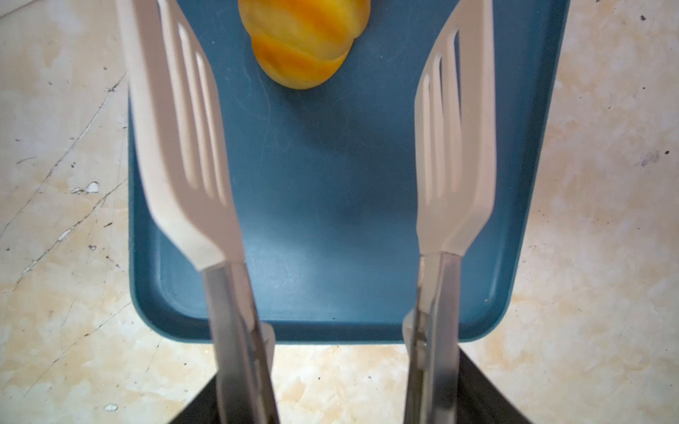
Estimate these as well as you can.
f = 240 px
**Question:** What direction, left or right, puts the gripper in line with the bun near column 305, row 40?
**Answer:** left

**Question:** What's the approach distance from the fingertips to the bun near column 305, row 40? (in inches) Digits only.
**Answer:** 3

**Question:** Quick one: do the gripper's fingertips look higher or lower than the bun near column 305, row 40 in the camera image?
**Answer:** lower

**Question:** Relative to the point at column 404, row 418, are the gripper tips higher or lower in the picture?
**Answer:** higher

